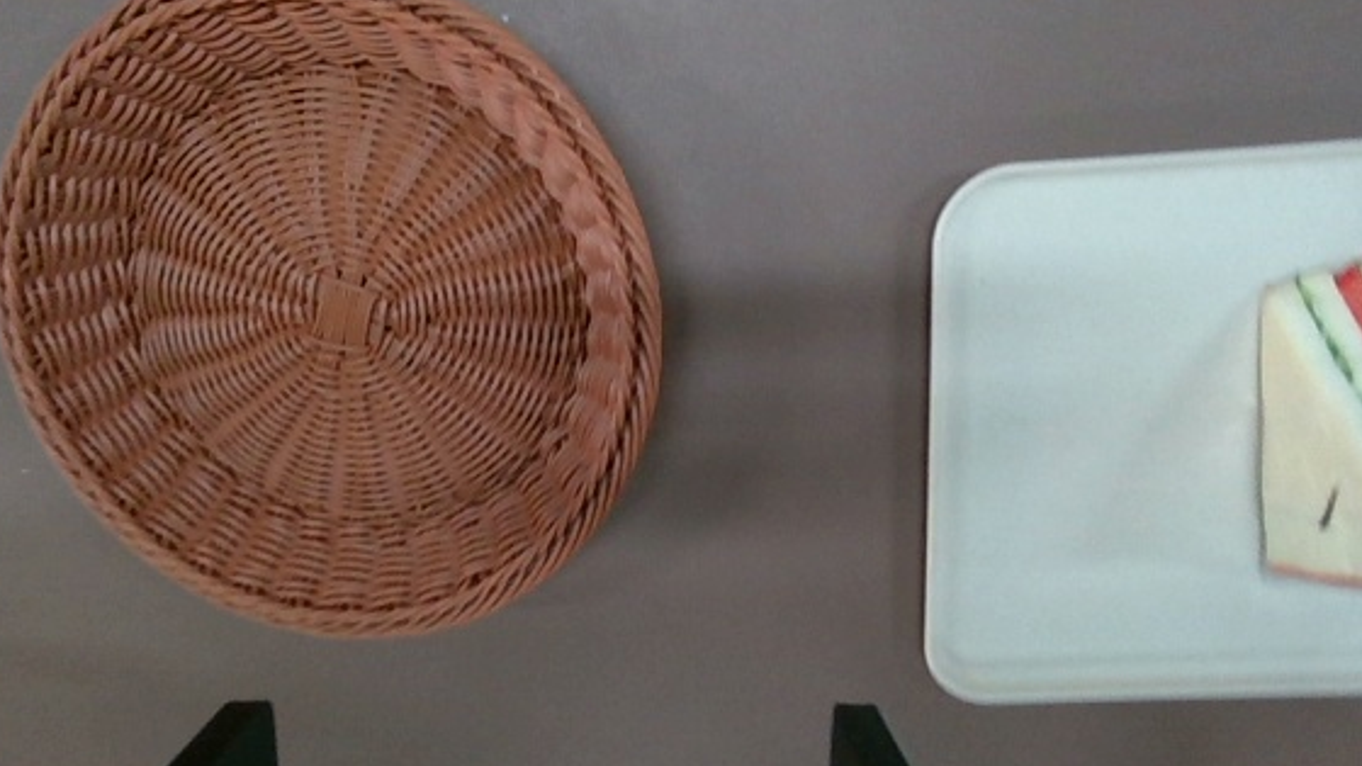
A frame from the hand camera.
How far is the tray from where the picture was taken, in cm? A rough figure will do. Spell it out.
forty-six centimetres
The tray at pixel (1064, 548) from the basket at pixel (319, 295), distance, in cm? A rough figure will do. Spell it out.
thirty-eight centimetres
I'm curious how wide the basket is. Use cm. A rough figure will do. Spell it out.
twenty-nine centimetres
